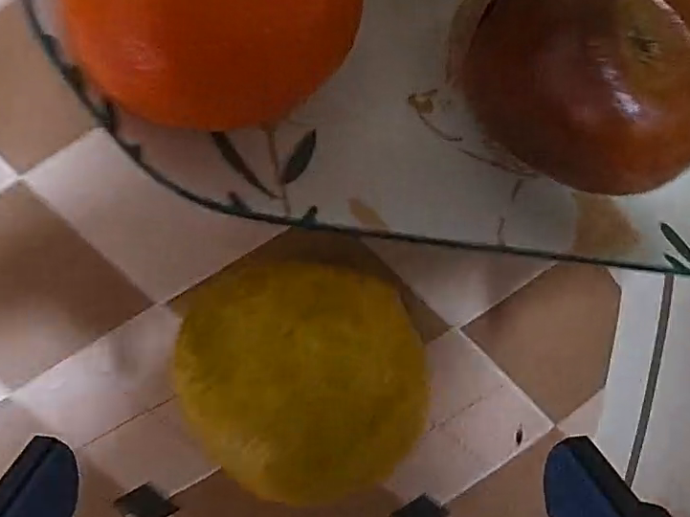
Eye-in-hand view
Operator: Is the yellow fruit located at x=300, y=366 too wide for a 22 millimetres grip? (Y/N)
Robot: Y
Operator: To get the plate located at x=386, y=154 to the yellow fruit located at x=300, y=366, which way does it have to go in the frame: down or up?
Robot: Down
